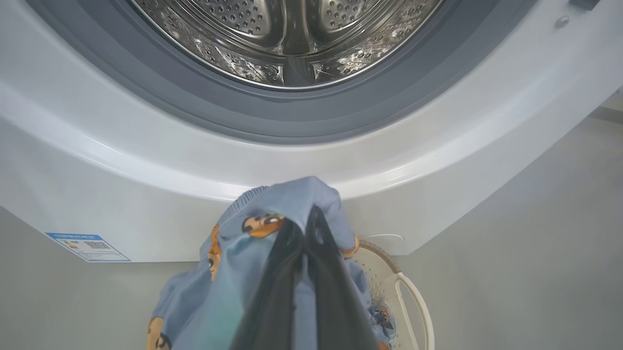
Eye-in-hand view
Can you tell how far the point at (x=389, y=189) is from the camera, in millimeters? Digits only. 249
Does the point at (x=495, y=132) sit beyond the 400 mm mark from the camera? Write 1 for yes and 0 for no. 0
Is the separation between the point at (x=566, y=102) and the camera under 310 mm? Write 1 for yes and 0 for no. 1
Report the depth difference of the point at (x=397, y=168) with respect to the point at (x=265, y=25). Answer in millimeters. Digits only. -247
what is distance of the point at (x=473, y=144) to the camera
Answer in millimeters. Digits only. 219
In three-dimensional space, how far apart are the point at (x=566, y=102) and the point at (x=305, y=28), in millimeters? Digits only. 441
